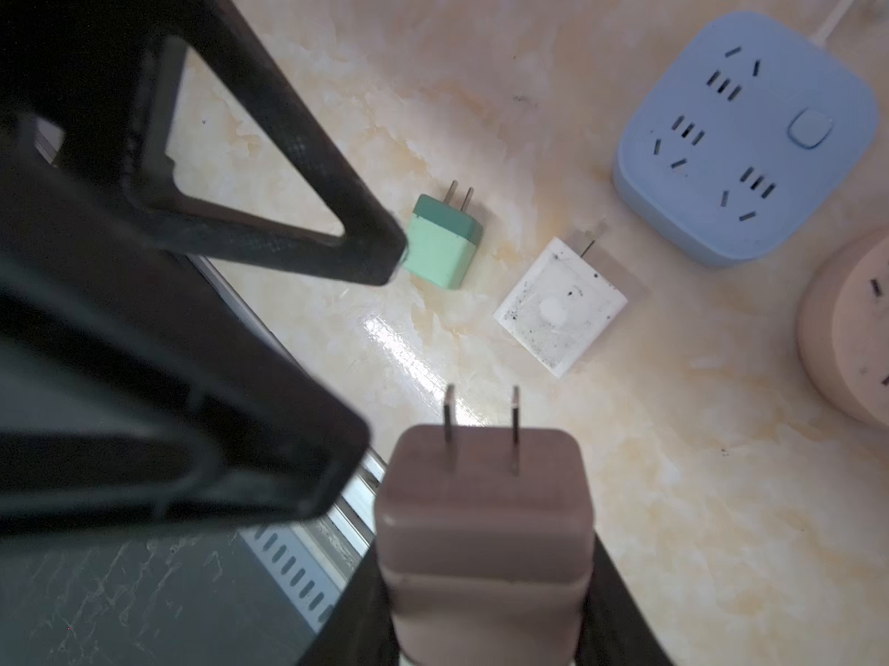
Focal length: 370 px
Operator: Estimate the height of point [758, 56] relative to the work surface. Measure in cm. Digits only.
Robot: 3.1
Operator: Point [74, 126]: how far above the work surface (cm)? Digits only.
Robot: 18.3
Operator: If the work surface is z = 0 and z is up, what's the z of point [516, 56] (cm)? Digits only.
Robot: 0.0
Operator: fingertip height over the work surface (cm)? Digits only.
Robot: 15.3
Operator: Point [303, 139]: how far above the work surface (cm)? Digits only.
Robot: 16.9
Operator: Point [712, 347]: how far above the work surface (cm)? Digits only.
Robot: 0.0
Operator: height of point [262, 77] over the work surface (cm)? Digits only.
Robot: 17.5
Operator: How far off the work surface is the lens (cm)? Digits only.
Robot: 24.3
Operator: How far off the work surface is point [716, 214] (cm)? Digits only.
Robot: 3.1
